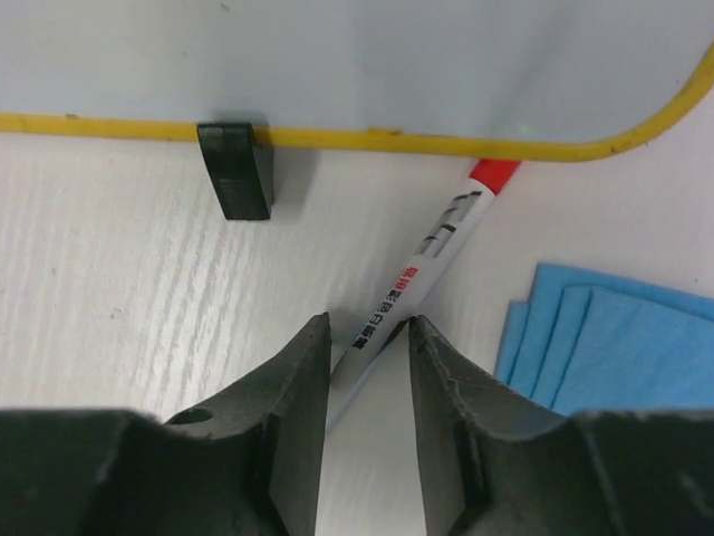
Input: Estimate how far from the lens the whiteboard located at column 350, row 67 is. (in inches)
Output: 4.2 in
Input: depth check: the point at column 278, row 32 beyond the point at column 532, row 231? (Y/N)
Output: N
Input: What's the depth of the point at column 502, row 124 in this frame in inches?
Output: 4.6 in
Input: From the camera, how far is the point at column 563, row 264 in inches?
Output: 6.0 in
